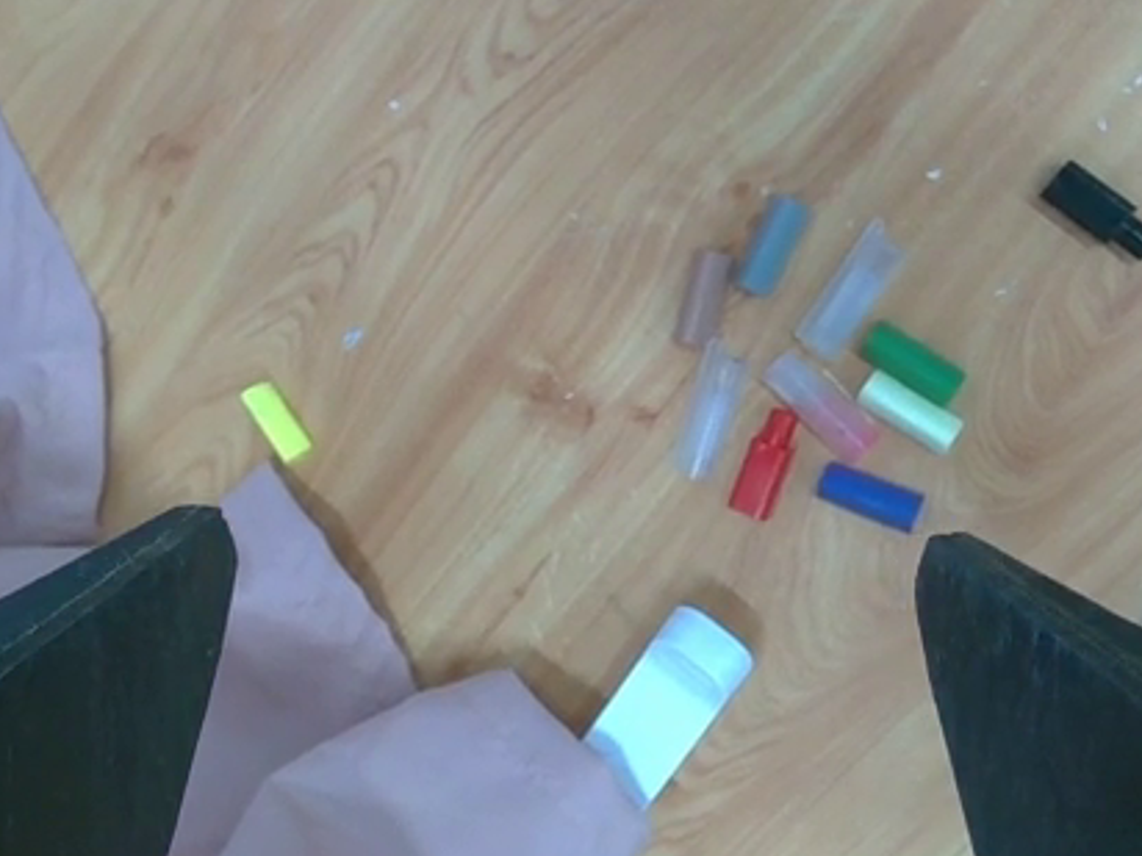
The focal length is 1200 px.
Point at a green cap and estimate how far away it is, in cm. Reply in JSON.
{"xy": [899, 355], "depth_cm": 35.5}
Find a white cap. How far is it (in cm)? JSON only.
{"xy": [677, 688], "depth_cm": 36.9}
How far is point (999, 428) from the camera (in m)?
0.353
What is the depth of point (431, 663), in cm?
42.4
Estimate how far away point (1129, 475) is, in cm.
34.1
